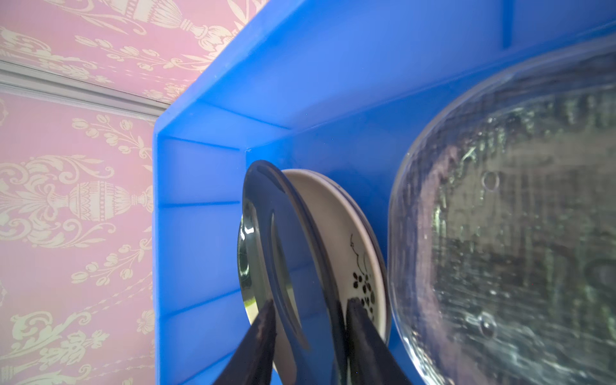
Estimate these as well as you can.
How much further along its pointing direction must the tool tip go to reach the level of the bright blue plastic bin seen at (321,92)?
A. 41.8 cm B. 14.3 cm C. 24.4 cm D. 8.4 cm
=> D
Exercise: find the lateral displacement from the fingertips to the bright blue plastic bin seen at (321,92).
=> Right: 0.7 cm
The bright blue plastic bin seen at (321,92): how far above or below the gripper axis, as the wrist camera sees it?
A. up: 7.7 cm B. down: 7.7 cm
=> A
